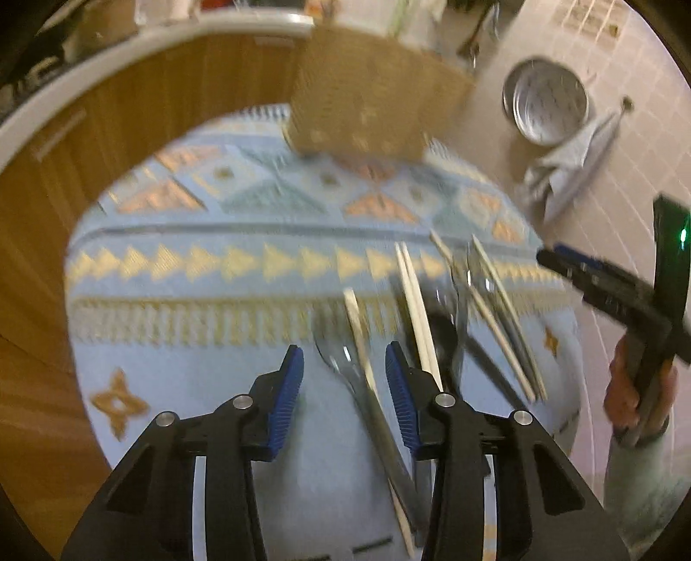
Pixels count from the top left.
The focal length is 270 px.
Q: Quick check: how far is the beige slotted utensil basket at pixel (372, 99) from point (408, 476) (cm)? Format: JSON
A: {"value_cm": 32.4}
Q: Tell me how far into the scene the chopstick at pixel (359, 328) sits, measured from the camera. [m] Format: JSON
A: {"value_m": 0.180}
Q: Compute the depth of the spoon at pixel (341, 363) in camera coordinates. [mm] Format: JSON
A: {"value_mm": 166}
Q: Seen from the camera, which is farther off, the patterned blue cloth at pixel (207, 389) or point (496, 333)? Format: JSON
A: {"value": "point (496, 333)"}
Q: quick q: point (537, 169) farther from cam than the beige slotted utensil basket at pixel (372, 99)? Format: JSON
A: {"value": true}
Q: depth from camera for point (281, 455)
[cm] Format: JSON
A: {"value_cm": 12.6}
